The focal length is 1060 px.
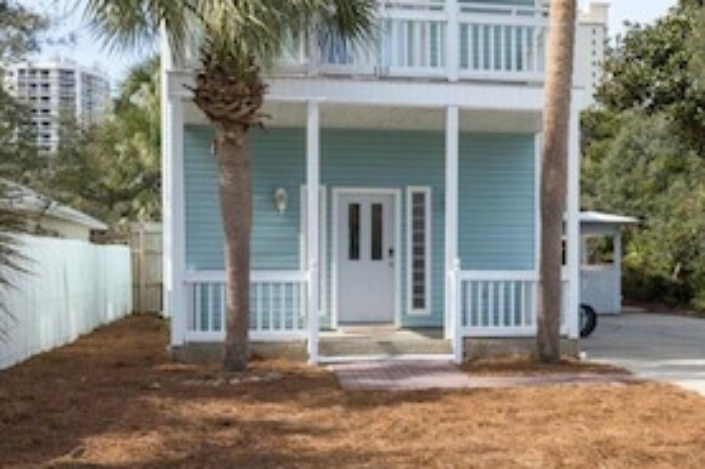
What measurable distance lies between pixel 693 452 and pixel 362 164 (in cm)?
937

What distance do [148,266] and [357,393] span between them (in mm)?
15846

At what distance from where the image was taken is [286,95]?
535 inches

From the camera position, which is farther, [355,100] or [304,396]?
[355,100]

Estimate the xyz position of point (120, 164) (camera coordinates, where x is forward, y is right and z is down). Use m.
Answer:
(38.38, -7.78, -2.36)

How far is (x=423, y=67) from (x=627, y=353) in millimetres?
5207

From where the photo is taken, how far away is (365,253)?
636 inches

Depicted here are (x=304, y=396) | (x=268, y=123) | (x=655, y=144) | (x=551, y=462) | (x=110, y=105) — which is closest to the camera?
(x=551, y=462)

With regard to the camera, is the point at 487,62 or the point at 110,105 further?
the point at 110,105

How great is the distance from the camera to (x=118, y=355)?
14.6m

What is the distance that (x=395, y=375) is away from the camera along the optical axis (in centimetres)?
1207

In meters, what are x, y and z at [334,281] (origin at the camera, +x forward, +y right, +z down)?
(16.08, -0.24, 0.71)

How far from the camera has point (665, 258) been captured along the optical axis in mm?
30196

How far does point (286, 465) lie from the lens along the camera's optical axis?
7.25 meters

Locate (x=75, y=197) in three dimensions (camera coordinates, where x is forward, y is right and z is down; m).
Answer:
(40.18, -9.73, -1.27)

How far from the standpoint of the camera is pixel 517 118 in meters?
14.7

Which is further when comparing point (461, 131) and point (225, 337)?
point (461, 131)

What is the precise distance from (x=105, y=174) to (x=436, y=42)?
28381mm

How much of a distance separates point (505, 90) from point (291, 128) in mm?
3415

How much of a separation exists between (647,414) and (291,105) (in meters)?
7.12

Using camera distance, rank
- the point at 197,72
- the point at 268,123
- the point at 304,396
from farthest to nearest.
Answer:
1. the point at 268,123
2. the point at 197,72
3. the point at 304,396

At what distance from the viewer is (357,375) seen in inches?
476

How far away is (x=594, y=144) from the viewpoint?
39.1 m
